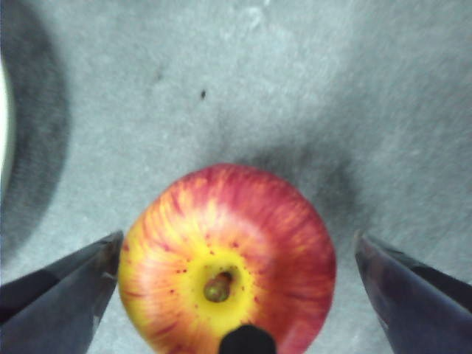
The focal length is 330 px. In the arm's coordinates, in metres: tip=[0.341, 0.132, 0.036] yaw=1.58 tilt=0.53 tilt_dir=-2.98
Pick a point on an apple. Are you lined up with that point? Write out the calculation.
Apple: at (225, 258)
Where the gripper would land: (241, 240)
Error right in the picture ≈ -0.001 m
Error up in the picture ≈ -0.004 m
Picture right, in the arm's axes = (cos(yaw), sin(yaw)) = (cos(1.58), sin(1.58)) = (-0.009, 1.000)
Picture up, in the arm's axes = (-sin(yaw), cos(yaw)) = (-1.000, -0.009)
Move = error right × picture right + error up × picture up = -0.001 × (-0.009, 1.000) + (-0.004) × (-1.000, -0.009) = (0.004, -0.001) m
Target = tip + move = (0.341, 0.132) + (0.004, -0.001) = (0.345, 0.131) m
Length of the move = √(0.004² + (-0.001)²) = 0.004 m
Lined up (within 0.02 m)? 0.004 < 0.02, so yes
